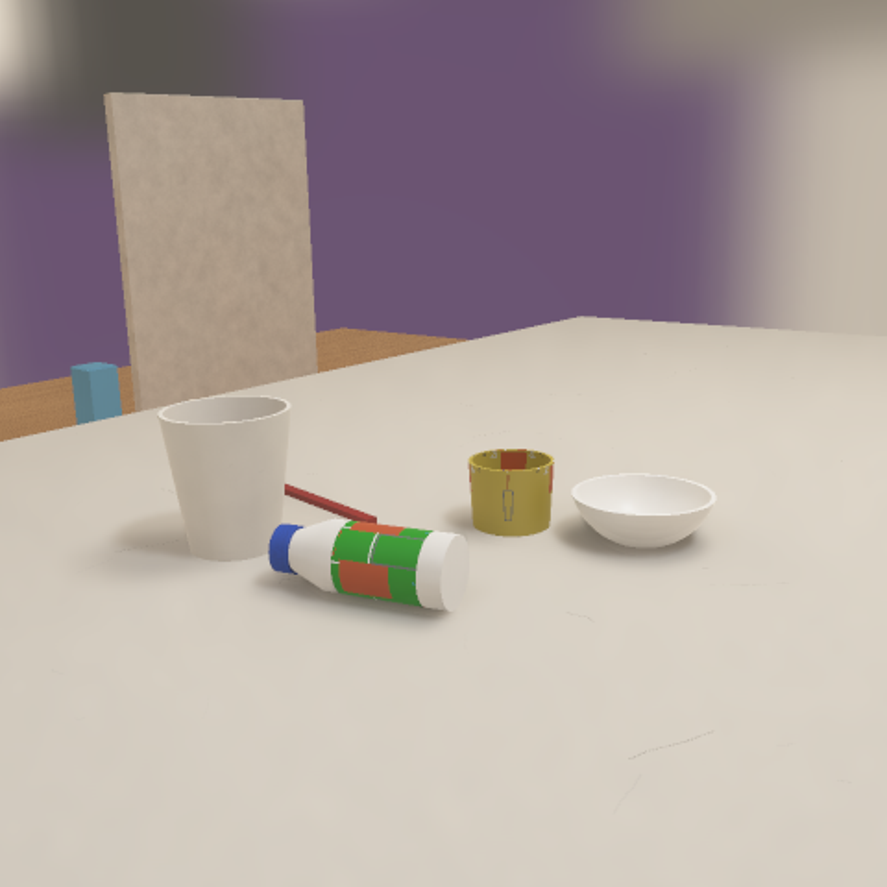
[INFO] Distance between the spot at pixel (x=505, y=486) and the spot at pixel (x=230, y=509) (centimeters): 18 cm
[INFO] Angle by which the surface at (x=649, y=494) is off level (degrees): 59°
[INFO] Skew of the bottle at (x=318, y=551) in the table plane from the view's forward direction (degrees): 67°
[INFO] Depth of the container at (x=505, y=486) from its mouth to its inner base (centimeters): 4 cm
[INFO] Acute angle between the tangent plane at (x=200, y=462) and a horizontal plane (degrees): 82°
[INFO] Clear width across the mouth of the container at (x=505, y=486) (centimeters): 5 cm
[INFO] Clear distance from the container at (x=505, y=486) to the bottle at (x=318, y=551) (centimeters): 10 cm
